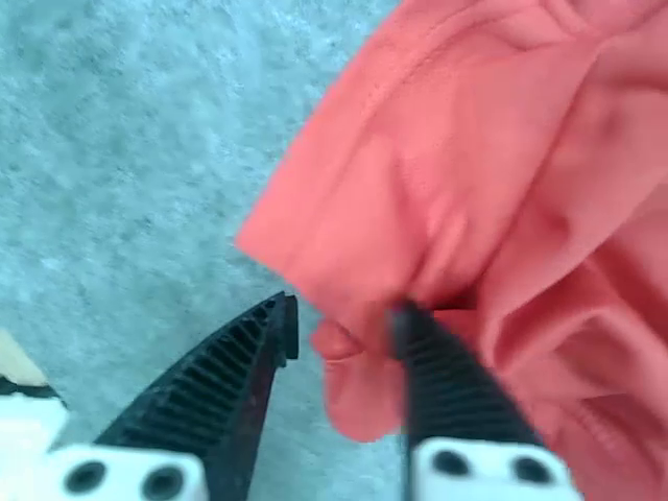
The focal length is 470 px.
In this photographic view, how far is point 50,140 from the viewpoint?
0.511 ft

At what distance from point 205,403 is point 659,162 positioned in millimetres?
125

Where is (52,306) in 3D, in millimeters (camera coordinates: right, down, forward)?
(-104, 23, 180)

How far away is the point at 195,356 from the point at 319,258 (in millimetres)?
62

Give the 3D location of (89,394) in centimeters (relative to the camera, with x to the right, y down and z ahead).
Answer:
(-9.9, 6.2, 19.7)

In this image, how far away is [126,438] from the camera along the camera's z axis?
0.08 metres

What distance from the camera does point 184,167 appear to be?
0.518ft

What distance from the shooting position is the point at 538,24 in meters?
0.14

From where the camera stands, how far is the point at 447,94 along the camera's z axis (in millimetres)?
148

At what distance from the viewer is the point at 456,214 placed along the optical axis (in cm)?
15.1

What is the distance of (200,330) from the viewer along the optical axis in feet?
0.60

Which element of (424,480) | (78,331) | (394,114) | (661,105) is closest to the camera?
(424,480)

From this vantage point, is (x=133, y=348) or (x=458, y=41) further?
(x=133, y=348)

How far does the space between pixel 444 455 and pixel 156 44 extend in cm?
13.5

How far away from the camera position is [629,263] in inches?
5.95

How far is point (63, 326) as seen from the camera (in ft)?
0.60

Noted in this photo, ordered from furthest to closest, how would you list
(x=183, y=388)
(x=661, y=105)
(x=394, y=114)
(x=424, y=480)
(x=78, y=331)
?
(x=78, y=331), (x=394, y=114), (x=661, y=105), (x=183, y=388), (x=424, y=480)

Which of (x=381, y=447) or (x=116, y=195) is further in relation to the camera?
(x=381, y=447)

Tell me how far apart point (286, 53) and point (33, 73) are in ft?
0.26

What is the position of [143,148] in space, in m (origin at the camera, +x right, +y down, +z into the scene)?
(-0.061, -0.031, 0.156)

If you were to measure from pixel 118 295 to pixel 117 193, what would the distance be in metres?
0.04

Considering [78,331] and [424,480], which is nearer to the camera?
[424,480]

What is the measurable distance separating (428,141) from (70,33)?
113mm
